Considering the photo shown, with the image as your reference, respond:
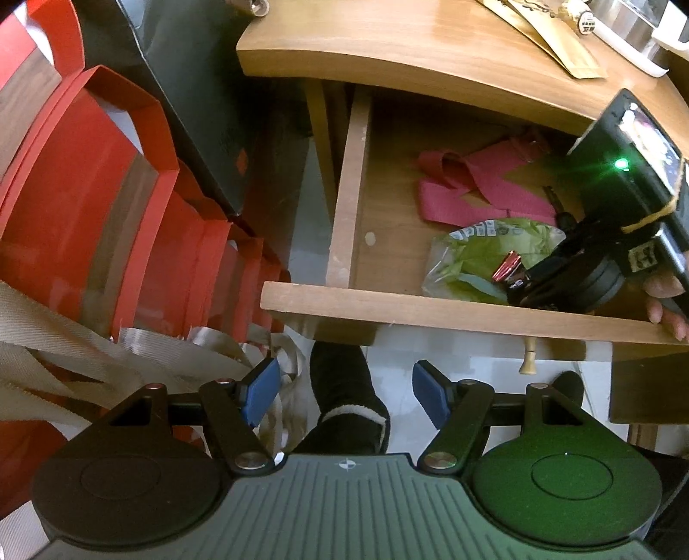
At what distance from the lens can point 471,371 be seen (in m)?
0.62

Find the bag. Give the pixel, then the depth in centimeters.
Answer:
(487, 250), 29.5 centimeters

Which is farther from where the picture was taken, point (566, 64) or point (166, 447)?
point (566, 64)

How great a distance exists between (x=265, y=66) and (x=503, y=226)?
0.899 ft

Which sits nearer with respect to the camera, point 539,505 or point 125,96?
point 539,505

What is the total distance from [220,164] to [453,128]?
0.31 meters

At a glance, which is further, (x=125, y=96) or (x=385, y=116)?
(x=385, y=116)

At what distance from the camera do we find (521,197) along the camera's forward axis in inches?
13.27

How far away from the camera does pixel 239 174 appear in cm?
31.2

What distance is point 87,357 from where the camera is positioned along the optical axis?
12.1 cm

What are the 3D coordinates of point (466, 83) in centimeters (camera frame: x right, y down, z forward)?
(8.0, -13.9, 16.5)

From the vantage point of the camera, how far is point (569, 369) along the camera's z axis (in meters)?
0.59

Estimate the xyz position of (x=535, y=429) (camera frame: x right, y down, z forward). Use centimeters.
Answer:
(4.8, 3.2, 6.6)

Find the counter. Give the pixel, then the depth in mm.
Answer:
[388,48], 166 mm

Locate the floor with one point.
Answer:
(431, 353)

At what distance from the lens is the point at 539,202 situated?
1.093 ft

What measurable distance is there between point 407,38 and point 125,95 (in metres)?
0.19

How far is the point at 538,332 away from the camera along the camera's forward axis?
155 millimetres

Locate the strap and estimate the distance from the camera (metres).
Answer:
(474, 190), 0.350 metres

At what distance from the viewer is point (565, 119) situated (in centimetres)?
16.0

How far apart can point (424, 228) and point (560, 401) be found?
0.30m
